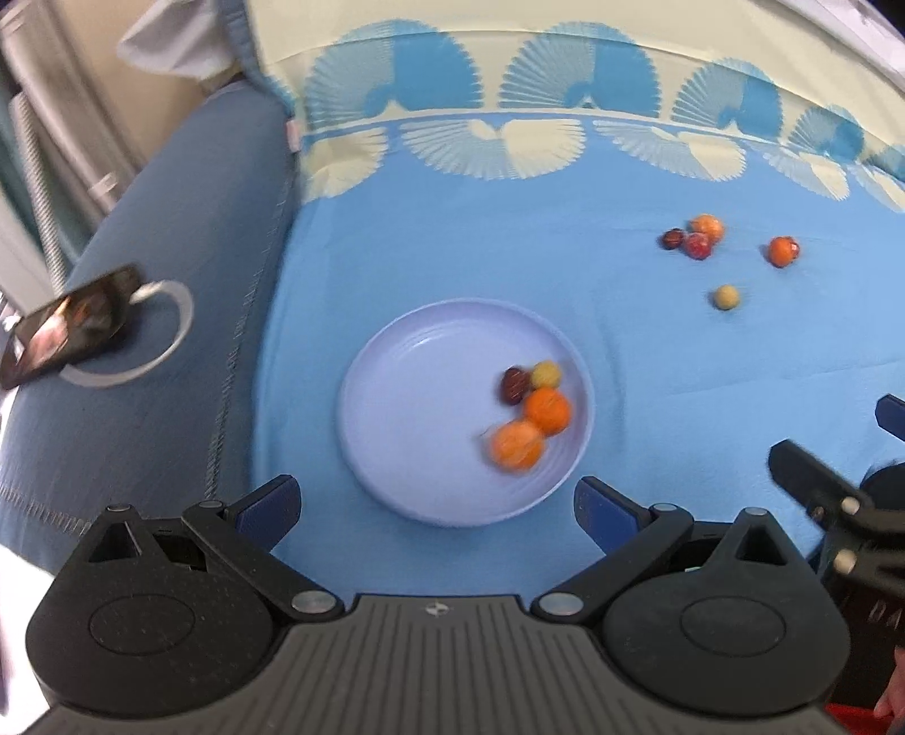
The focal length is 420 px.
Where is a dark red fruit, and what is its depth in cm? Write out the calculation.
Pixel: (513, 386)
Endpoints: (506, 402), (522, 370)
Size in the image = √((522 − 506)² + (402 − 370)²) = 36 px
Actual size ≈ 2.9 cm
Depth = focal length × actual size ÷ size in the image = 420 × 2.9 ÷ 36 = 33.8 cm
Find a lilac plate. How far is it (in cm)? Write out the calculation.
Pixel: (396, 396)
Endpoints: (338, 434), (587, 392)
Size in the image = √((587 − 338)² + (434 − 392)²) = 253 px
Actual size ≈ 19.9 cm
Depth = focal length × actual size ÷ size in the image = 420 × 19.9 ÷ 253 = 33.0 cm
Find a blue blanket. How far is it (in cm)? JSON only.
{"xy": [623, 351], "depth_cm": 35.9}
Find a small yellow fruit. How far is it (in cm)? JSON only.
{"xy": [546, 375], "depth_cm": 33.2}
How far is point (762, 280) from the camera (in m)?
0.380
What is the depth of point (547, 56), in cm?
47.7
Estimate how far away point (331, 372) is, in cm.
37.7
